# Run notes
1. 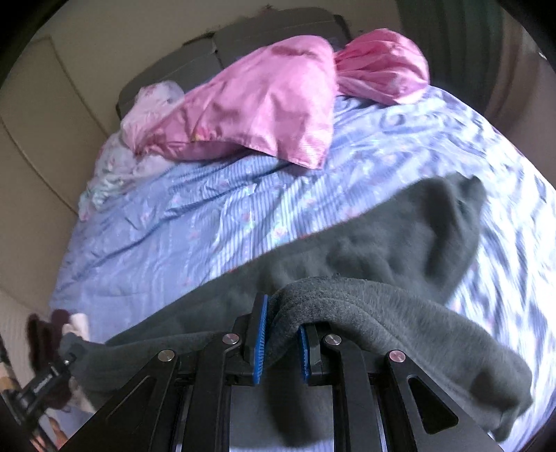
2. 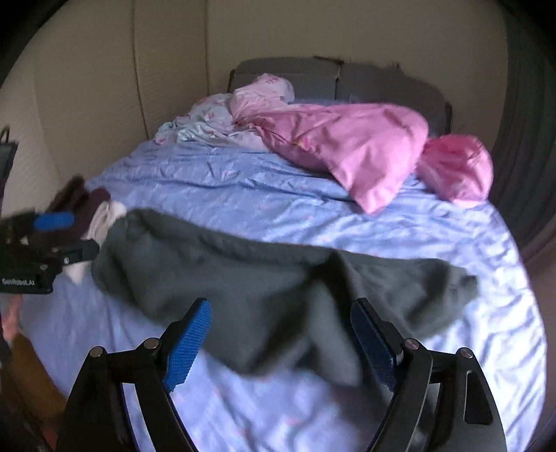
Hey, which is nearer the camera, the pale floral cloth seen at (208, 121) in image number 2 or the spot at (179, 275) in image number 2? The spot at (179, 275) in image number 2
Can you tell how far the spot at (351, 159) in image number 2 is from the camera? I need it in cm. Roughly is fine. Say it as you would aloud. Forty-six centimetres
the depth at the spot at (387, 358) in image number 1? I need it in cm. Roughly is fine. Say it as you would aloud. Six centimetres
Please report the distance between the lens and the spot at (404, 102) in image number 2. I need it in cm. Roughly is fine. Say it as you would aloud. One hundred fourteen centimetres
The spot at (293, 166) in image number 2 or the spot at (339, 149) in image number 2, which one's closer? The spot at (339, 149) in image number 2
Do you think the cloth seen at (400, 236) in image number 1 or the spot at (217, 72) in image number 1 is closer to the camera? The cloth seen at (400, 236) in image number 1
